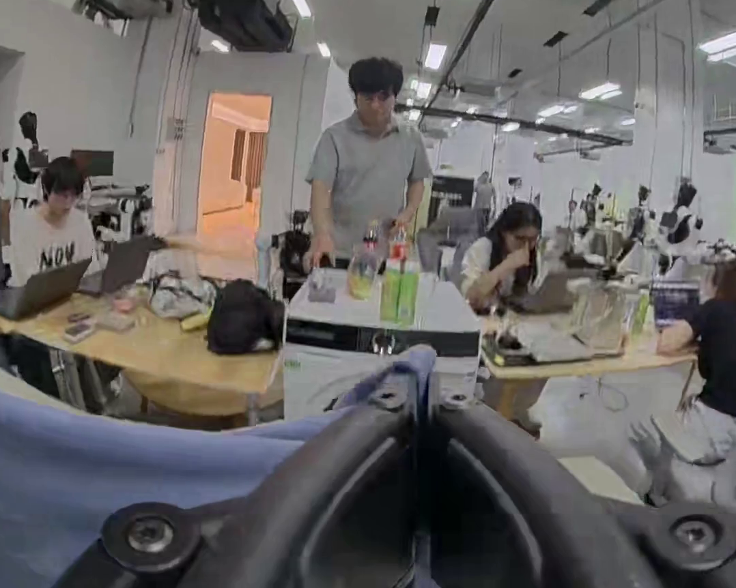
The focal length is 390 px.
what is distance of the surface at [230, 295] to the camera about 110.7 centimetres
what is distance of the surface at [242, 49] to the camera about 504.4 centimetres
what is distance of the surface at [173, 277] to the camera about 124.7 centimetres
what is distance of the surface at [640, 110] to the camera about 470.8 centimetres
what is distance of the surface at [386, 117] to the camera about 144.4 centimetres
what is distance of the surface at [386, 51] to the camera about 713.0 centimetres
